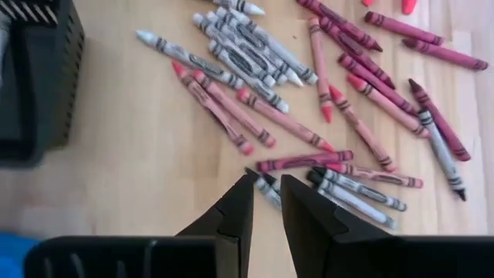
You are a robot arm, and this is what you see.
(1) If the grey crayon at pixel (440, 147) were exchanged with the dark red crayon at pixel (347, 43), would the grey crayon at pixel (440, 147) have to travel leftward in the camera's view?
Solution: yes
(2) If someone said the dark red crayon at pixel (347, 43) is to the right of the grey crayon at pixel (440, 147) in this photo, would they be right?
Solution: no
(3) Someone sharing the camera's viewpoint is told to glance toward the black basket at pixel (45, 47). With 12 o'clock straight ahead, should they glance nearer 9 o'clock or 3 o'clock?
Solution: 9 o'clock
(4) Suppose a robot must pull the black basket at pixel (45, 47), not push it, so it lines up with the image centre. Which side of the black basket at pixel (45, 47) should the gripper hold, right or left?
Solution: right
